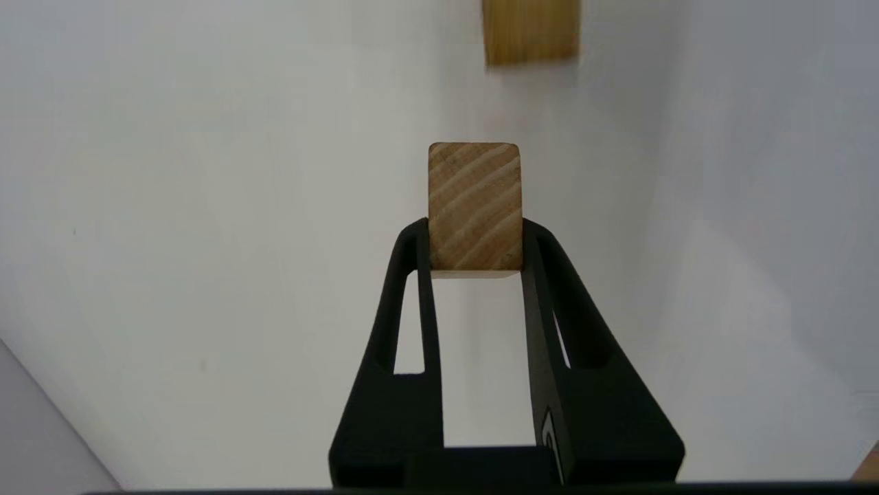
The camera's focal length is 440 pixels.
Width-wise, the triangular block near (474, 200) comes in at 0.025 meters.
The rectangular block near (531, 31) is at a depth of 0.133 meters.
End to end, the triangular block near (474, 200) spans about 0.036 meters.
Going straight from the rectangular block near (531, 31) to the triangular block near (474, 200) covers 0.057 meters.
